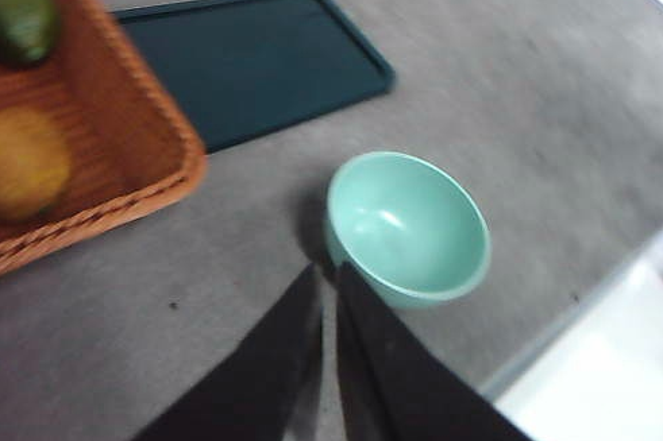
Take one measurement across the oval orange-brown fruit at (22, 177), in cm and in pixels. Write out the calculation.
Actual size ≈ 6.6 cm
Opposite edges: (3, 110), (34, 216)
Size in the image = √((34 - 3)² + (216 - 110)²) = 110 px
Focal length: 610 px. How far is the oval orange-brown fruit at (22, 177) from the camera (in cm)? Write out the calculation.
Distance from the camera = focal length × actual size / size in the image = 610 × 6.6 / 110 = 36.6 cm
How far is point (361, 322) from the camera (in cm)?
9.5
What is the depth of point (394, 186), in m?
0.472
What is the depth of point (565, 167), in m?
0.612
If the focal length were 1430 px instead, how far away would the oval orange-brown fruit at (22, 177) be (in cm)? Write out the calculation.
Distance from the camera = focal length × actual size / size in the image = 1430 × 6.6 / 110 = 85.8 cm
